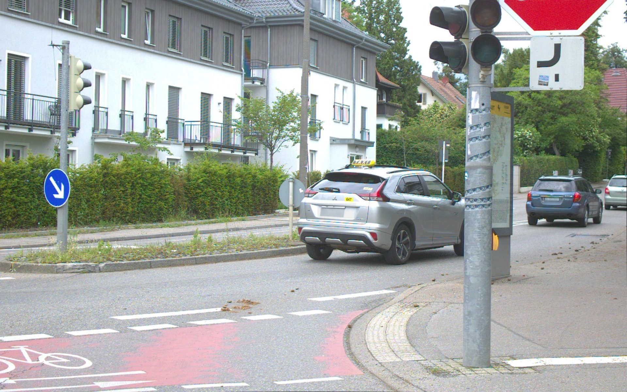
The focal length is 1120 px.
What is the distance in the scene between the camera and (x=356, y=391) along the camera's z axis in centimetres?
817

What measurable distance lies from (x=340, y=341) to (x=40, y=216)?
21.4 metres

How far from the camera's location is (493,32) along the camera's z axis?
861 cm

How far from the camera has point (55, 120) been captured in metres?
39.8

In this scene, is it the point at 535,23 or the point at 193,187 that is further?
the point at 193,187

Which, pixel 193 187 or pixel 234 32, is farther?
pixel 234 32

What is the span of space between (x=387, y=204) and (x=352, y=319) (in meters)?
6.18

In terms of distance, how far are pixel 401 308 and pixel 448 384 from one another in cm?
463

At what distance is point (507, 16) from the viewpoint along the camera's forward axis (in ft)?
28.6

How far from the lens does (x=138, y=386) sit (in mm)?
8155

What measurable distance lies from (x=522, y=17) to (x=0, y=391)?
486 cm

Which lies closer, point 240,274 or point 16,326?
point 16,326

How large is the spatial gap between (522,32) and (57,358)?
469 centimetres

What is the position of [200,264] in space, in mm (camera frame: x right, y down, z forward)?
(-1813, 1175, 18297)

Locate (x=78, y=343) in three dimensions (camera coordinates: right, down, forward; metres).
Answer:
(-2.10, 1.36, 10.06)

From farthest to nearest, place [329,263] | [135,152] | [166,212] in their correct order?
[135,152], [166,212], [329,263]

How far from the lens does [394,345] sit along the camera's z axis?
10.3 metres

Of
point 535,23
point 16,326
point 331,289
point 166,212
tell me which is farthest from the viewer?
point 166,212

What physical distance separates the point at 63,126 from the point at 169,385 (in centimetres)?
2943

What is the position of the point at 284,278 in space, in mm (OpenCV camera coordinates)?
(-400, 1263, 16437)

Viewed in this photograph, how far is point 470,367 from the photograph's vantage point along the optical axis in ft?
29.7

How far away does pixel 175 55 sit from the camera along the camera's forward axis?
4747 centimetres

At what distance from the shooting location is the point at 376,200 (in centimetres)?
1838
